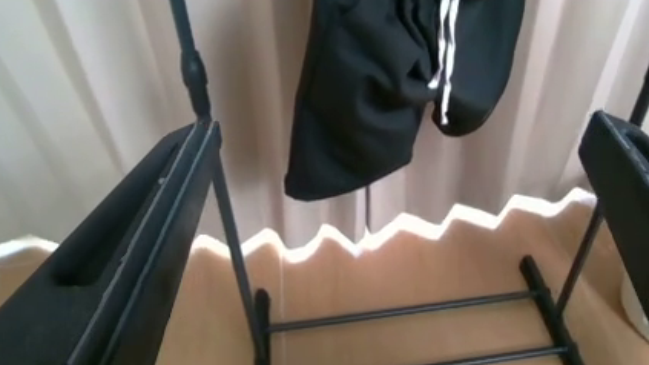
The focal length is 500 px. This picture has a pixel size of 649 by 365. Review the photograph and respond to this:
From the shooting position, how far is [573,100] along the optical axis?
1.27 metres

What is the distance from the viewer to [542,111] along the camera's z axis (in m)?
1.33

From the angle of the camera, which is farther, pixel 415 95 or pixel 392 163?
pixel 392 163

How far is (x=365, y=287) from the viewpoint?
1397 millimetres

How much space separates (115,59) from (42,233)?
645 millimetres

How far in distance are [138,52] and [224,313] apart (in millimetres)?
697

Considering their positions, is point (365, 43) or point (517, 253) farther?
point (517, 253)

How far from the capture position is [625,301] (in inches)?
49.38

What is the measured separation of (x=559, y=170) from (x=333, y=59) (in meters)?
1.11

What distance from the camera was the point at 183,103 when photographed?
46.79 inches

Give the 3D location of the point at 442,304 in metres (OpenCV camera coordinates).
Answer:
(0.312, 0.320, 1.327)

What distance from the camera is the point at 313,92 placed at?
1.988 ft

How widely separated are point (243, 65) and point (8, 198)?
0.75 metres

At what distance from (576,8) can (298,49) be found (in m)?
0.66

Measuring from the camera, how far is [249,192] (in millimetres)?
1372

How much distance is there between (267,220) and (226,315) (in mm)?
275

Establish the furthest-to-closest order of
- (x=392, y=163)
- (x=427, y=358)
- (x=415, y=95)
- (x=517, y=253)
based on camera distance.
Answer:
(x=517, y=253)
(x=427, y=358)
(x=392, y=163)
(x=415, y=95)

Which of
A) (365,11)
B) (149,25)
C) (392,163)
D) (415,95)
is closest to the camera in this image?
(365,11)

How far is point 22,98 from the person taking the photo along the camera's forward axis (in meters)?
1.16

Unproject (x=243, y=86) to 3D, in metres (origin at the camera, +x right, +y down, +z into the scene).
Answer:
(-0.183, -0.219, 1.146)

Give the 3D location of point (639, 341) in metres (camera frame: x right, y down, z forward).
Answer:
(0.787, 0.399, 1.220)

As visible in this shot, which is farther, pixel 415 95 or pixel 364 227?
pixel 364 227

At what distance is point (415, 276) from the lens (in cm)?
141.1
